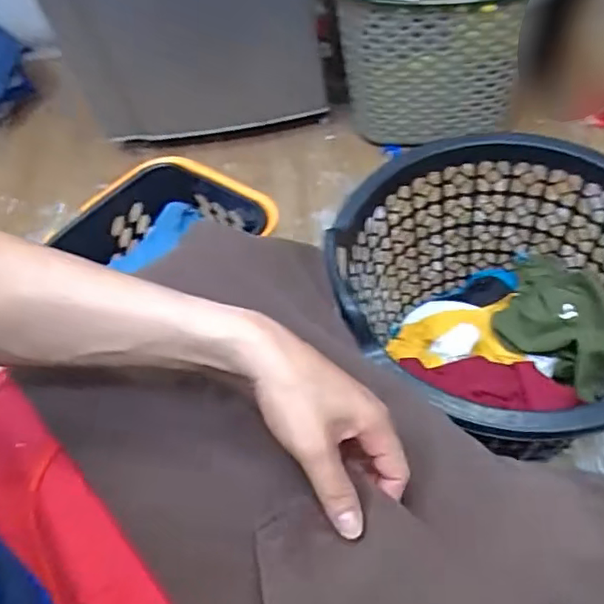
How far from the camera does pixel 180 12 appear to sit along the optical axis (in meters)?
1.108

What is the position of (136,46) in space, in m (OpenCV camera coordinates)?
(-0.319, -0.509, 1.223)

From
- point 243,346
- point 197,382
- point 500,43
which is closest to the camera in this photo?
point 243,346

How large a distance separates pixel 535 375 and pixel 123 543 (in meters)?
0.544

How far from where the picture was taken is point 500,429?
566 millimetres

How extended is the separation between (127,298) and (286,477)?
5.95 inches

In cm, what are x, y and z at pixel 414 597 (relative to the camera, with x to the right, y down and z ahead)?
(6.7, 17.3, 32.4)

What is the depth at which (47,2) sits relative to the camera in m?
1.233

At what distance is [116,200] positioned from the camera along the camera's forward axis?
904 mm

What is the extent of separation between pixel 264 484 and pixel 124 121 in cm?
118.1

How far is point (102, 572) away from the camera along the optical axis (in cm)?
37.4

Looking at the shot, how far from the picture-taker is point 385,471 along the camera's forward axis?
1.218 ft

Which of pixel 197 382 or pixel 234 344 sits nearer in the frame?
pixel 234 344

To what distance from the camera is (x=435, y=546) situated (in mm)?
336

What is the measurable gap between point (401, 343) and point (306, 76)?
564 mm

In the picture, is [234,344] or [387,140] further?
[387,140]

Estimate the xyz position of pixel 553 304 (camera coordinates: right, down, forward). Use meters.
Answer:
(0.394, 0.004, 0.846)

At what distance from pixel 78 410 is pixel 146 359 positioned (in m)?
0.091

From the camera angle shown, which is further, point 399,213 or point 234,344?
point 399,213

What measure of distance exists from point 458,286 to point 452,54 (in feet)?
1.501

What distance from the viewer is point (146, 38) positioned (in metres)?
1.195

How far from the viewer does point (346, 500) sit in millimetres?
345

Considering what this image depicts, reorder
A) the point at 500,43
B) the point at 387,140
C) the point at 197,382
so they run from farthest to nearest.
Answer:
1. the point at 387,140
2. the point at 500,43
3. the point at 197,382
